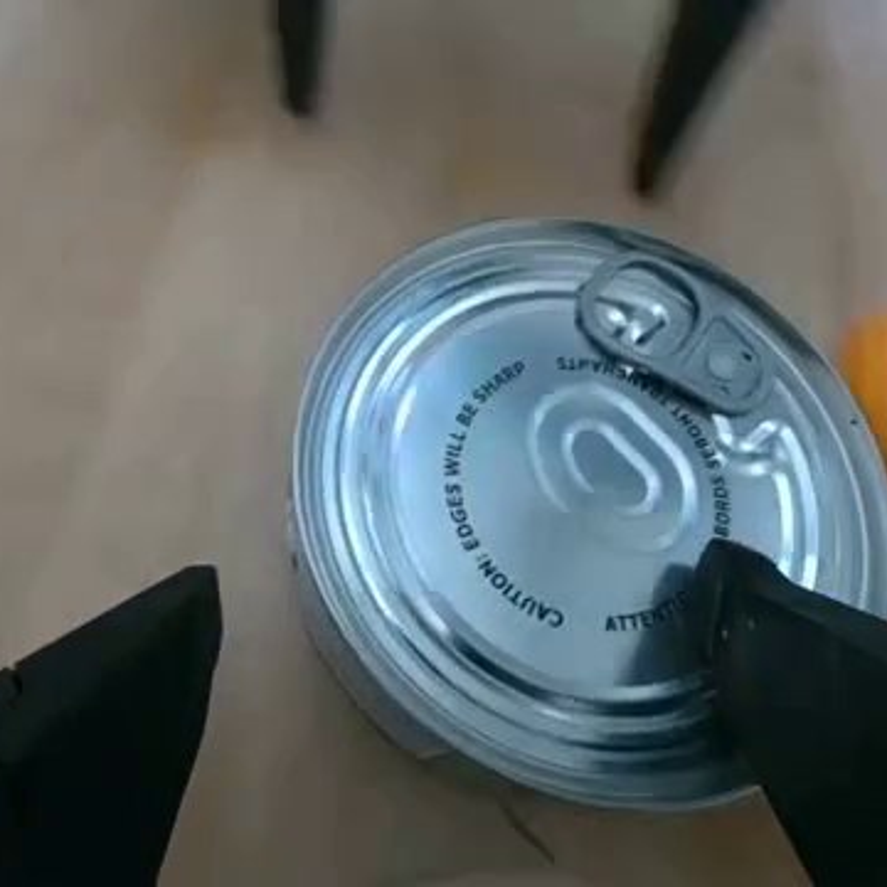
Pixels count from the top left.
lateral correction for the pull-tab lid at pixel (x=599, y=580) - Right by 1.8 centimetres
